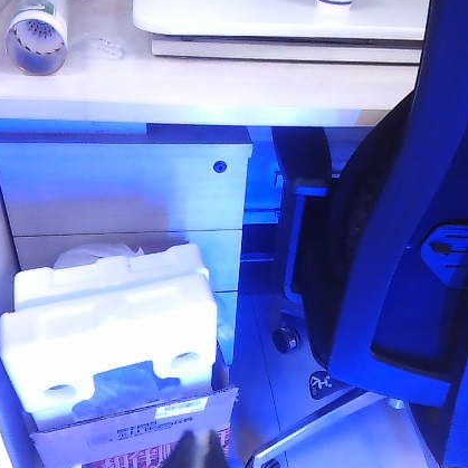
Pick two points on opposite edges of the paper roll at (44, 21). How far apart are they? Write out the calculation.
Physical span ≈ 6.2 cm
Opposite edges: (12, 20), (66, 22)
Span in the image = sqrt((66 - 12)^2 + (22 - 20)^2) = 54 px
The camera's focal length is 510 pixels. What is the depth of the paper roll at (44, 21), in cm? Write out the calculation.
Distance = focal length * physical span / span in the image = 510 * 6.2 / 54 = 58.6 cm
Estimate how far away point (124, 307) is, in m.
0.644
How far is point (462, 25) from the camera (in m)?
0.379
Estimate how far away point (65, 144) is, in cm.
76.3
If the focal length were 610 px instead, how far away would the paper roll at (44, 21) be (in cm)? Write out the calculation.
Distance = focal length * physical span / span in the image = 610 * 6.2 / 54 = 70.0 cm
